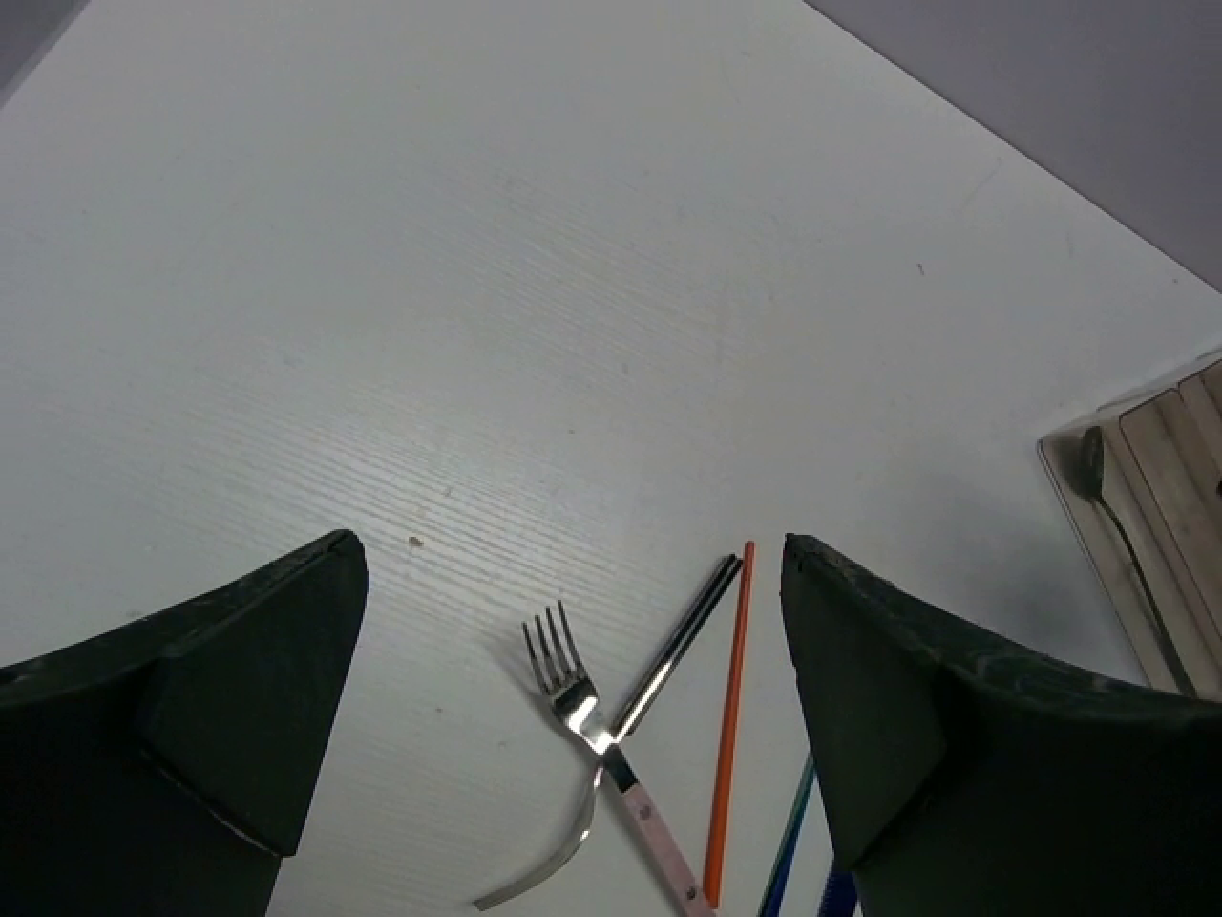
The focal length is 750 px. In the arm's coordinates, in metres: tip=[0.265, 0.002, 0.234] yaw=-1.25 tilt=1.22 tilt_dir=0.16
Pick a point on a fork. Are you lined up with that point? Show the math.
Fork: pixel (573, 698)
Where the gripper would land if lowered straight down: (396, 636)
Offset right in the picture ≈ 0.086 m
Offset up in the picture ≈ -0.027 m
Picture right, in the arm's axes = (cos(yaw), sin(yaw)) = (cos(-1.25), sin(-1.25)) = (0.315, -0.949)
Picture up, in the arm's axes = (-sin(yaw), cos(yaw)) = (0.949, 0.315)
Move = offset right × picture right + offset up × picture up = 0.086 × (0.315, -0.949) + (-0.027) × (0.949, 0.315) = (0.001, -0.090) m
New position = tip + move = (0.265, 0.002) + (0.001, -0.090) = (0.266, -0.088) m
Length of the move = √(0.001² + (-0.090)²) = 0.090 m
Lined up (within 0.02 m)? 0.090 ≥ 0.02, so no
